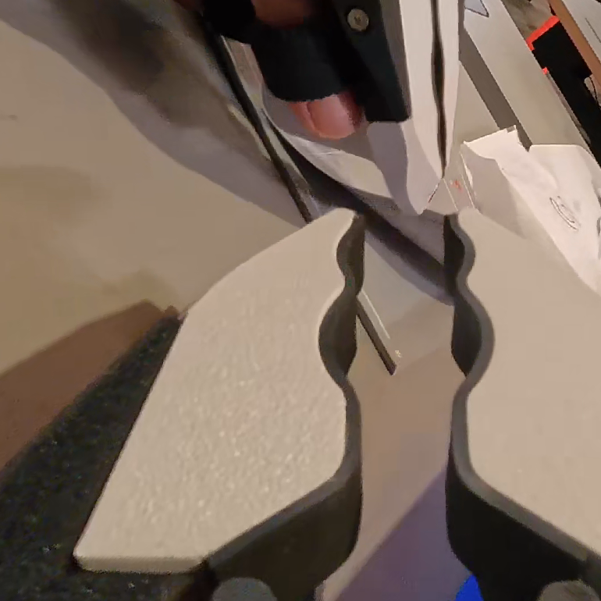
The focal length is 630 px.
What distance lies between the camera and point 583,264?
0.34 m

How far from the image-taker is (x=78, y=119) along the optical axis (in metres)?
0.20

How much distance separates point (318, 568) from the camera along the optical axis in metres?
0.08

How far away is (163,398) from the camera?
8.6 centimetres

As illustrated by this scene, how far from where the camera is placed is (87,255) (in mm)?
186
